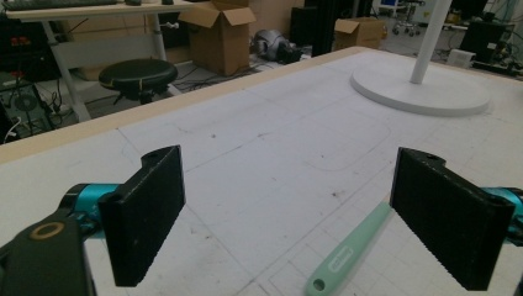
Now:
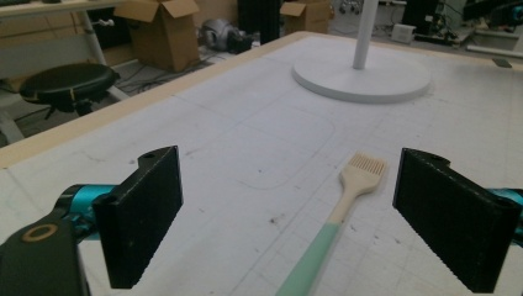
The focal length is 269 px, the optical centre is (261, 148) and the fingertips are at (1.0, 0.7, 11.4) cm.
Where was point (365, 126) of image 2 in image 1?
[420, 133]
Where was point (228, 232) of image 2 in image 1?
[297, 197]
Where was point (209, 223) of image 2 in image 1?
[280, 189]
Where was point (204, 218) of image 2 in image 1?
[276, 185]
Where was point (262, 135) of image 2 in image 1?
[323, 129]
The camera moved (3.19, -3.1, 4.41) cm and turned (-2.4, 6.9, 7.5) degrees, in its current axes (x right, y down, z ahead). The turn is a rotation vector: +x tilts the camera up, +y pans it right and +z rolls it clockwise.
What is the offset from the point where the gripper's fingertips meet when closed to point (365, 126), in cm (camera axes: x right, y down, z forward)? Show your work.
In image 1: (420, 133)
Lens distortion: small
Corrected for the turn = (420, 133) rotated by (2.4, -6.9, -7.5) degrees = (376, 105)
Parallax in y = 105 - 126 = -21 px
Pixels from centre = 105 - 148 = -43 px
Depth = (focal length · move down - pixels from centre · move ahead) / parallax = (269 · (-3.1) - (-43) · 4.41) / (-21) = (-833.9 - (-189.63)) / (-21) = -644.27 / (-21) = 30.7 cm
Right of the camera = (x - centre x) · depth / focal length = (365 - 261) · 30.7 / 269 = 11.9 cm
Down from the camera = (y - centre y) · depth / focal length = (126 - 148) · 30.7 / 269 = -2.5 cm
Offset = (right, down, depth) - fingertips = (11.9, -2.5, 30.7) - (1.0, 0.7, 11.4) = (10.9, -3.2, 19.3) cm
Between the fingers? no
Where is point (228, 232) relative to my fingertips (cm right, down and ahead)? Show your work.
In image 1: (297, 197)
Lens distortion: small
Corrected for the turn = (297, 197) rotated by (2.4, -6.9, -7.5) degrees = (270, 182)
Parallax in y = 182 - 232 = -50 px
Pixels from centre = 182 - 148 = 34 px
Depth = (focal length · move down - pixels from centre · move ahead) / parallax = (269 · (-3.1) - 34 · 4.41) / (-50) = (-833.9 - 149.94) / (-50) = -983.84 / (-50) = 19.7 cm
Right of the camera = (x - centre x) · depth / focal length = (228 - 261) · 19.7 / 269 = -2.4 cm
Down from the camera = (y - centre y) · depth / focal length = (232 - 148) · 19.7 / 269 = 6.2 cm
Offset = (right, down, depth) - fingertips = (-2.4, 6.2, 19.7) - (1.0, 0.7, 11.4) = (-3.4, 5.5, 8.3) cm
Between the fingers? no
